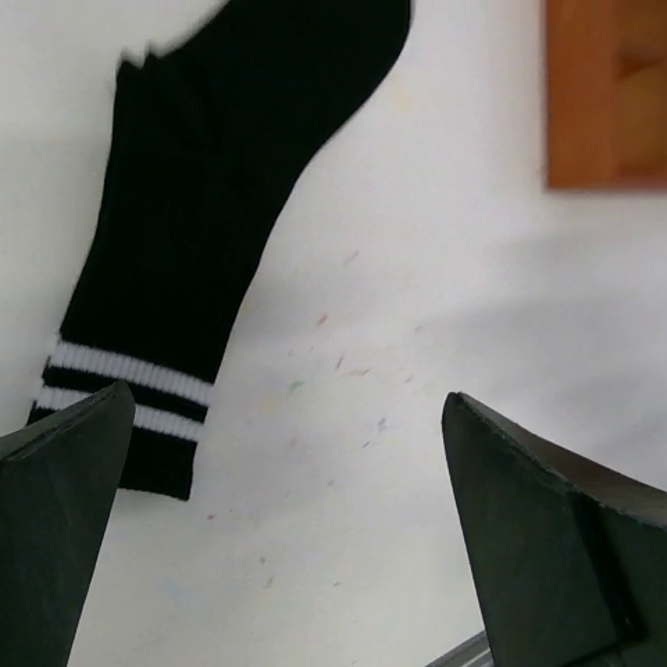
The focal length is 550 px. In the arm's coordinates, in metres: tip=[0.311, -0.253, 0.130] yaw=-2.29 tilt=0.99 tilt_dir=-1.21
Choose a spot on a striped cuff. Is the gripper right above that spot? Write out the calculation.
Striped cuff: pixel (173, 399)
Going straight down, the gripper lands at: (147, 364)
Offset right in the picture ~ 0.013 m
Offset up in the picture ~ -0.016 m
Picture right, in the arm's axes = (cos(yaw), sin(yaw)) = (cos(-2.29), sin(-2.29)) = (-0.659, -0.752)
Picture up, in the arm's axes = (-sin(yaw), cos(yaw)) = (0.752, -0.659)
Move = offset right * picture right + offset up * picture up = 0.013 * (-0.659, -0.752) + (-0.016) * (0.752, -0.659) = (-0.021, 0.001) m
New position = tip + move = (0.311, -0.253) + (-0.021, 0.001) = (0.290, -0.252) m
Length of the move = sqrt((-0.021)**2 + 0.001**2) = 0.021 m
Lined up (within 0.02 m)? 0.021 >= 0.02, so no
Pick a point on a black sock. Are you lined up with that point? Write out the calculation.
Black sock: pixel (224, 117)
Going straight down, the gripper lands at: (147, 364)
Offset right in the picture ~ 0.031 m
Offset up in the picture ~ 0.111 m
Picture right, in the arm's axes = (cos(yaw), sin(yaw)) = (cos(-2.29), sin(-2.29)) = (-0.659, -0.752)
Picture up, in the arm's axes = (-sin(yaw), cos(yaw)) = (0.752, -0.659)
Move = offset right * picture right + offset up * picture up = 0.031 * (-0.659, -0.752) + 0.111 * (0.752, -0.659) = (0.063, -0.096) m
New position = tip + move = (0.311, -0.253) + (0.063, -0.096) = (0.374, -0.349) m
Length of the move = sqrt(0.063**2 + (-0.096)**2) = 0.115 m
Lined up (within 0.02 m)? 0.115 >= 0.02, so no
